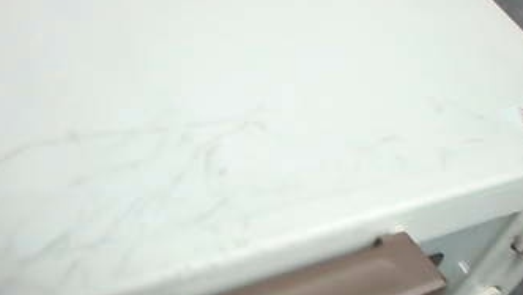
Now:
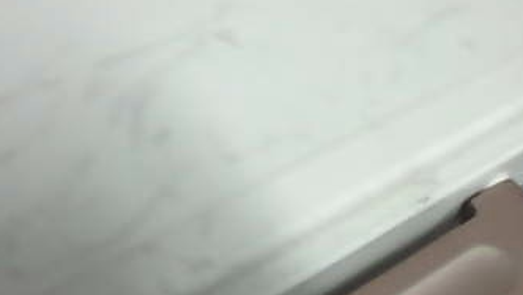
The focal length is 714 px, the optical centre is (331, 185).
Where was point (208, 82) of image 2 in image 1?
[250, 148]
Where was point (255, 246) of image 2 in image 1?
[270, 239]
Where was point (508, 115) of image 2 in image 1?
[417, 202]
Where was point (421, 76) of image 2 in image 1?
[371, 170]
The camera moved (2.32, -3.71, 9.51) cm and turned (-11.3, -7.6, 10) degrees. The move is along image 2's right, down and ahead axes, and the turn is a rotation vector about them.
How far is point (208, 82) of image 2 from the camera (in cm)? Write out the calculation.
In image 1: (250, 148)
Lens distortion: small
Corrected for the turn = (250, 148) rotated by (11.3, 7.6, -10) degrees = (326, 12)
Disparity in x = 326 − 208 = 118 px
Pixels from centre = 326 − 331 = -5 px
Depth = (focal length × move right − pixels from centre × move ahead) / disparity = (714 × 2.32 − (-5) × 9.51) / 118 = (1656.48 − (-47.55)) / 118 = 1704.03 / 118 = 14.4 cm
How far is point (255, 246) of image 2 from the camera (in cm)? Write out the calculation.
In image 1: (270, 239)
Lens distortion: small
Corrected for the turn = (270, 239) rotated by (11.3, 7.6, -10) degrees = (363, 100)
Disparity in y = 100 − 246 = -146 px
Pixels from centre = 100 − 185 = -85 px
Depth = (focal length × move down − pixels from centre × move ahead) / disparity = (714 × (-3.71) − (-85) × 9.51) / (-146) = (-2648.94 − (-808.35)) / (-146) = -1840.59 / (-146) = 12.6 cm
